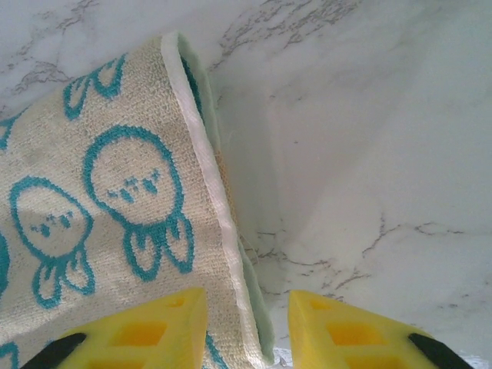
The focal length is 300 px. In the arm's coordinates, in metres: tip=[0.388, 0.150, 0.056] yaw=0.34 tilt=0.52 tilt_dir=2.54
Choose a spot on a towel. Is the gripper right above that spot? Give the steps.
Towel: pixel (117, 214)
Where the gripper would land: (279, 267)
Error right in the picture ≈ -0.069 m
Error up in the picture ≈ 0.022 m
Picture right, in the arm's axes = (cos(yaw), sin(yaw)) = (cos(0.34), sin(0.34)) = (0.943, 0.333)
Picture up, in the arm's axes = (-sin(yaw), cos(yaw)) = (-0.333, 0.943)
Move = error right × picture right + error up × picture up = -0.069 × (0.943, 0.333) + 0.022 × (-0.333, 0.943) = (-0.072, -0.002) m
Goal = tip + move = (0.388, 0.150) + (-0.072, -0.002) = (0.316, 0.148) m
Distance to move = √((-0.072)² + (-0.002)²) = 0.072 m
Lined up (within 0.02 m)? 0.072 ≥ 0.02, so no
